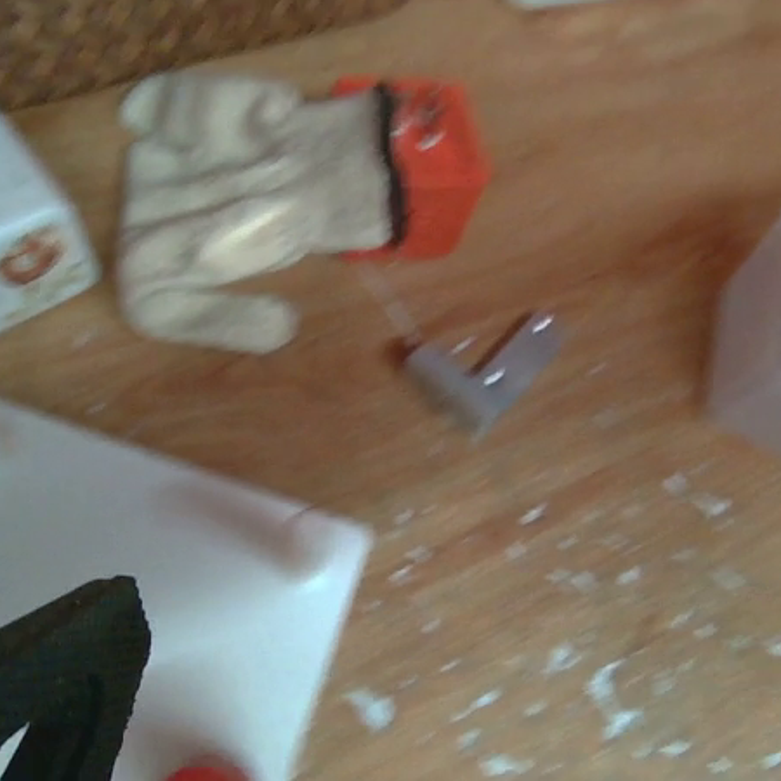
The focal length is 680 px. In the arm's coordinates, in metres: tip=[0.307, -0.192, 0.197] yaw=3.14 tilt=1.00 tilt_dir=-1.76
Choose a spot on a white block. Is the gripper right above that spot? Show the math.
White block: pixel (103, 556)
Going straight down, the gripper lands at: (340, 703)
Gap right in the picture ≈ -0.089 m
Gap up in the picture ≈ 0.044 m
Picture right, in the arm's axes = (cos(yaw), sin(yaw)) = (cos(3.14), sin(3.14)) = (-1.000, 0.002)
Picture up, in the arm's axes = (-sin(yaw), cos(yaw)) = (-0.002, -1.000)
Move = gap right · picture right + gap up · picture up = -0.089 · (-1.000, 0.002) + 0.044 · (-0.002, -1.000) = (0.089, -0.044) m
New position = tip + move = (0.307, -0.192) + (0.089, -0.044) = (0.396, -0.236) m
Length of the move = √(0.089² + (-0.044)²) = 0.099 m
Lined up (within 0.02 m)? 0.099 ≥ 0.02, so no
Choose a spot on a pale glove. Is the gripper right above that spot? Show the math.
Pale glove: pixel (242, 209)
Going straight down, the gripper lands at: (340, 703)
Gap right in the picture ≈ -0.060 m
Gap up in the picture ≈ 0.172 m
Picture right, in the arm's axes = (cos(yaw), sin(yaw)) = (cos(3.14), sin(3.14)) = (-1.000, 0.002)
Picture up, in the arm's axes = (-sin(yaw), cos(yaw)) = (-0.002, -1.000)
Move = gap right · picture right + gap up · picture up = -0.060 · (-1.000, 0.002) + 0.172 · (-0.002, -1.000) = (0.060, -0.172) m
New position = tip + move = (0.307, -0.192) + (0.060, -0.172) = (0.367, -0.364) m
Length of the move = √(0.060² + (-0.172)²) = 0.182 m
Lined up (within 0.02 m)? 0.182 ≥ 0.02, so no
